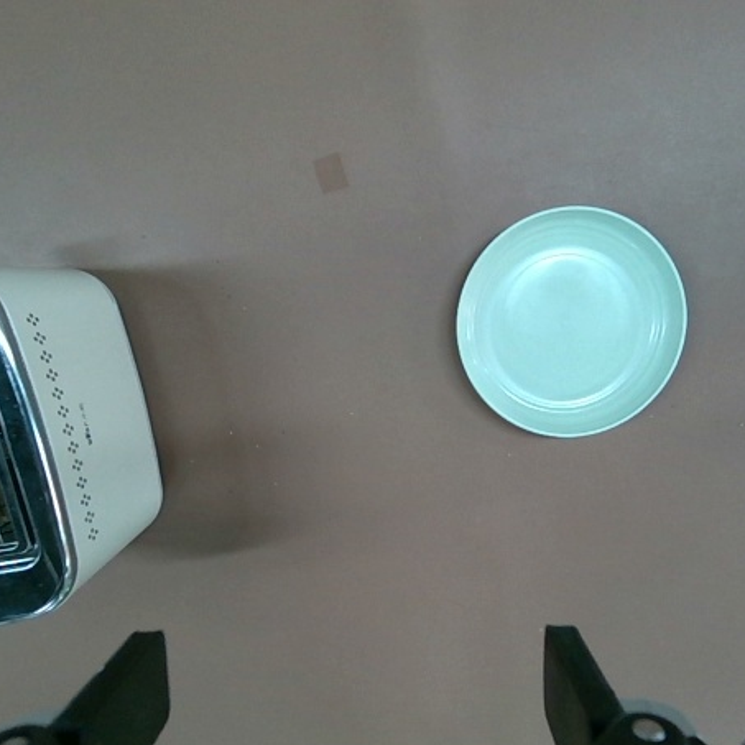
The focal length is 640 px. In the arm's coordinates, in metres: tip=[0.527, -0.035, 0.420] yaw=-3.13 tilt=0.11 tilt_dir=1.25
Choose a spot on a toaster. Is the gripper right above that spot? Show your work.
Toaster: at (5, 362)
Spot straight below the gripper: (405, 379)
Offset right in the picture ≈ -0.251 m
Offset up in the picture ≈ 0.045 m
Picture right, in the arm's axes = (cos(yaw), sin(yaw)) = (cos(-3.13), sin(-3.13)) = (-1.000, -0.012)
Picture up, in the arm's axes = (-sin(yaw), cos(yaw)) = (0.012, -1.000)
Move = offset right × picture right + offset up × picture up = -0.251 × (-1.000, -0.012) + 0.045 × (0.012, -1.000) = (0.252, -0.042) m
Target = tip + move = (0.527, -0.035) + (0.252, -0.042) = (0.779, -0.077) m
Distance to move = √(0.252² + (-0.042)²) = 0.255 m
Lined up (within 0.02 m)? 0.255 ≥ 0.02, so no
